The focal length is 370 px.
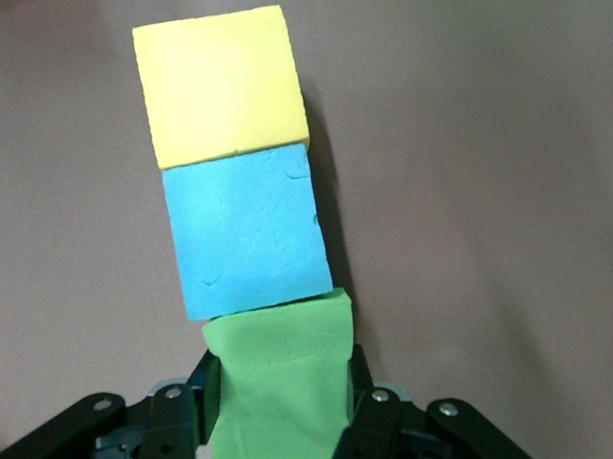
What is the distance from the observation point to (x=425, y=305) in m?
0.206

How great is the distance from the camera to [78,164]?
7.99 inches

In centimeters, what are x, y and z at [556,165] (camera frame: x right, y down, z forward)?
(14.3, -3.9, 21.3)

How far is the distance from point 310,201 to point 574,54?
0.633 ft

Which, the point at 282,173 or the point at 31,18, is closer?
the point at 282,173

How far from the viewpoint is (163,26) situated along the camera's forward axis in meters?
0.148

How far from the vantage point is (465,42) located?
214 millimetres

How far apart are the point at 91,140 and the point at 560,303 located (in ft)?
0.915

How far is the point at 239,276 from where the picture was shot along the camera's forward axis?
0.145 metres

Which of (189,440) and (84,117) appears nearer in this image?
(189,440)

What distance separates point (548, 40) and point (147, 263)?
0.263 meters

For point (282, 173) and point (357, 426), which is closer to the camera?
point (357, 426)

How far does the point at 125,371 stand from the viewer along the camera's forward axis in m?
0.199

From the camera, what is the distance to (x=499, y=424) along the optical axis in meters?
0.205

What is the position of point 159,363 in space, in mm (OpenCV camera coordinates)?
(-81, 70, 199)

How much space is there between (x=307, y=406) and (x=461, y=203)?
5.50 inches

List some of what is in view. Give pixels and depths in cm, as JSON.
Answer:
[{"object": "green block", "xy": [280, 382], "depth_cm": 13.6}]

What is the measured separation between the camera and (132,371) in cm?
19.9
